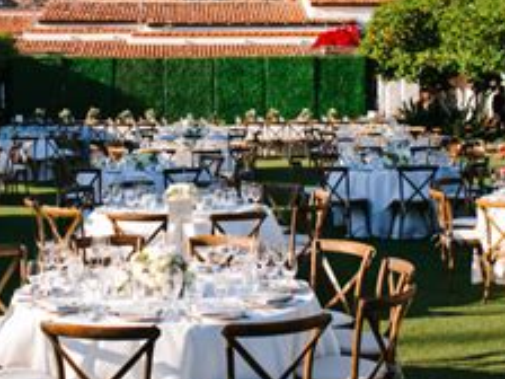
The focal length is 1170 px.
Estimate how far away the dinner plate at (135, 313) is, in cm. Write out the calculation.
Opposite edges: (107, 310), (162, 311)
Real size ≈ 25.8 cm
Size in pixels = sqrt((162 - 107)^2 + (311 - 310)^2) = 55 px
Distance from the camera = focal length * real size / size in pixels = 1170 * 25.8 / 55 = 548.8 cm
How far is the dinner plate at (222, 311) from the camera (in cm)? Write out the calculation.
Opposite edges: (191, 308), (245, 311)
Real size ≈ 25.3 cm
Size in pixels = sqrt((245 - 191)^2 + (311 - 308)^2) = 54 px
Distance from the camera = focal length * real size / size in pixels = 1170 * 25.3 / 54 = 548.2 cm
